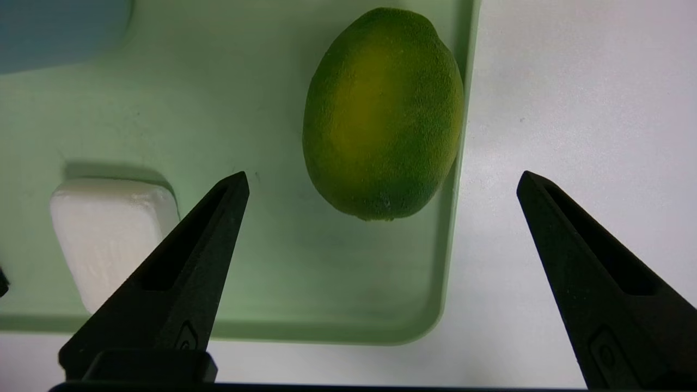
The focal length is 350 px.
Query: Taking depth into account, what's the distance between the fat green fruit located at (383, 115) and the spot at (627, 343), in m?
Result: Taking depth into account, the fat green fruit located at (383, 115) and the spot at (627, 343) are 0.090 metres apart.
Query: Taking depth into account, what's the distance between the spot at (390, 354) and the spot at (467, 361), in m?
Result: Taking depth into account, the spot at (390, 354) and the spot at (467, 361) are 0.056 metres apart.
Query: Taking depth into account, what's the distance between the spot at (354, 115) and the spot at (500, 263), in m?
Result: Taking depth into account, the spot at (354, 115) and the spot at (500, 263) are 0.148 metres apart.
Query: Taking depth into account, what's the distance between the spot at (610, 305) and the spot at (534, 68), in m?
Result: Taking depth into account, the spot at (610, 305) and the spot at (534, 68) are 0.135 metres apart.
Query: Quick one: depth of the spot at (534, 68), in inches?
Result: Seen from the camera, the spot at (534, 68) lies at a depth of 6.7 inches.
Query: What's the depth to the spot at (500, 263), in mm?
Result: From where the picture was taken, the spot at (500, 263) is about 218 millimetres away.
